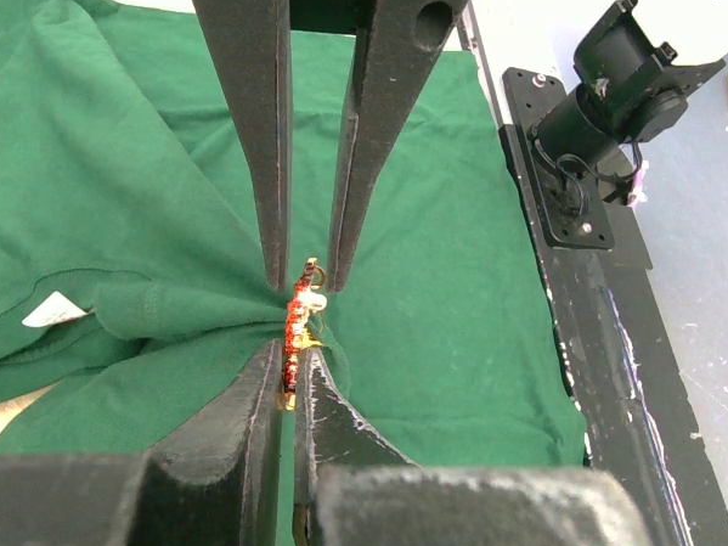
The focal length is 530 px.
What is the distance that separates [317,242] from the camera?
1.222ft

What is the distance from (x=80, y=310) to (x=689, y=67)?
419mm

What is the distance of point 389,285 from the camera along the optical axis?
38.1cm

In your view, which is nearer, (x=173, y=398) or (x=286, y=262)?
(x=286, y=262)

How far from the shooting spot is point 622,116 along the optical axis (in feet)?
1.37

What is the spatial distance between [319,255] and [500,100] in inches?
10.92

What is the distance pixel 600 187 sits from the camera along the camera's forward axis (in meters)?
0.52

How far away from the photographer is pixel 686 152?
23.92 inches

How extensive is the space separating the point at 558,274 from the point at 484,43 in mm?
263

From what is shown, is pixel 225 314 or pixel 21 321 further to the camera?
pixel 21 321

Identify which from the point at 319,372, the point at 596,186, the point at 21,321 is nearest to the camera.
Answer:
the point at 319,372

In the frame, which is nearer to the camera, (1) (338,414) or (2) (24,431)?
(1) (338,414)

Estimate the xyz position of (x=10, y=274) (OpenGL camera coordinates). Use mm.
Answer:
(-197, -1, -274)

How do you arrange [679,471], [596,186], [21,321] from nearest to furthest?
[21,321], [679,471], [596,186]

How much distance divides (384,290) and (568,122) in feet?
0.75

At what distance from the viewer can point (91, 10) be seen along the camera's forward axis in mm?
372

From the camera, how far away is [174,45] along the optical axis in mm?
394

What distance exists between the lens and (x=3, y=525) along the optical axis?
0.096ft

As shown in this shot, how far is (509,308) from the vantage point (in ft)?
1.37

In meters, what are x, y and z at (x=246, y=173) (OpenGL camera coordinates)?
(-0.086, 0.072, -0.373)

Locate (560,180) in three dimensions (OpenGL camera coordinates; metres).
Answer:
(0.178, 0.084, -0.492)

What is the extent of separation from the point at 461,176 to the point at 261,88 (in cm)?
36.4
